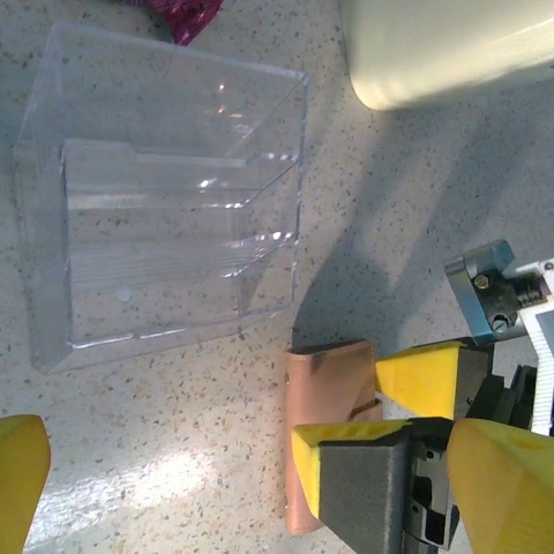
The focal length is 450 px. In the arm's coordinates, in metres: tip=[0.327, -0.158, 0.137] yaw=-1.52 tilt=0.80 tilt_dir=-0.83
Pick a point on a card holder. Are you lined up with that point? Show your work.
Card holder: pixel (327, 381)
Spot straight below the gripper: (67, 358)
Error right in the picture ~ 0.142 m
Error up in the picture ~ -0.025 m
Picture right, in the arm's axes = (cos(yaw), sin(yaw)) = (cos(-1.52), sin(-1.52)) = (0.051, -0.999)
Picture up, in the arm's axes = (-sin(yaw), cos(yaw)) = (0.999, 0.051)
Move = error right * picture right + error up * picture up = 0.142 * (0.051, -0.999) + (-0.025) * (0.999, 0.051) = (-0.018, -0.143) m
New position = tip + move = (0.327, -0.158) + (-0.018, -0.143) = (0.309, -0.301) m
Length of the move = sqrt((-0.018)**2 + (-0.143)**2) = 0.144 m
Lined up (within 0.02 m)? 0.144 >= 0.02, so no
